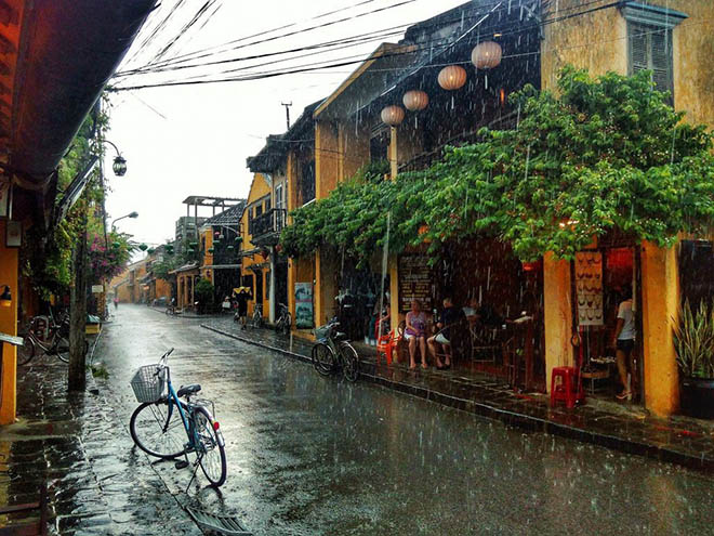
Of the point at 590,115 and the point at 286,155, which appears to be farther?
the point at 286,155

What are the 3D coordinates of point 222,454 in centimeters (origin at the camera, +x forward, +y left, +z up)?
(530, 127, -175)

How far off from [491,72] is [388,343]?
6.59 m

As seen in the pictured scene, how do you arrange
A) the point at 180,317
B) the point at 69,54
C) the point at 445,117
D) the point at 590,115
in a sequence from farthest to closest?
the point at 180,317 → the point at 445,117 → the point at 590,115 → the point at 69,54

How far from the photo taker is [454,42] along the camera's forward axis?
10422 millimetres

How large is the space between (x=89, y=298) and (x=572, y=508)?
1150 inches

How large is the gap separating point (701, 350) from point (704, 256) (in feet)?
4.78

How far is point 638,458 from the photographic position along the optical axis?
632 centimetres

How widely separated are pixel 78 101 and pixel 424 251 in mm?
11476

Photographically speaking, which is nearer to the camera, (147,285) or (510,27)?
(510,27)

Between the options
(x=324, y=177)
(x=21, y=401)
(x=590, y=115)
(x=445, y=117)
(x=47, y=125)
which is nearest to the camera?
(x=47, y=125)

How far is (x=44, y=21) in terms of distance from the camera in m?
2.15

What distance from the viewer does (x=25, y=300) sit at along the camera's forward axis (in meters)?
23.5

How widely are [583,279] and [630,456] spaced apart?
351 cm

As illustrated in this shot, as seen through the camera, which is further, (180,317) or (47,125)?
(180,317)

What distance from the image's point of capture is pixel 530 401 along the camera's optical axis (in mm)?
8766

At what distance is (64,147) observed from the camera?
3.89 metres

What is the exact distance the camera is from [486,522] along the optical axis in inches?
177

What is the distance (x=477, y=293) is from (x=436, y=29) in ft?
21.4

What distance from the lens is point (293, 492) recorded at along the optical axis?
17.2 feet

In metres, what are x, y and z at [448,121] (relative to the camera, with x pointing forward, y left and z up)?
(14.02, -2.27, 3.63)

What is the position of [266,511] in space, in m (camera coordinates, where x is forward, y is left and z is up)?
(4.78, 0.77, -2.06)

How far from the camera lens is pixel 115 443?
6965 mm
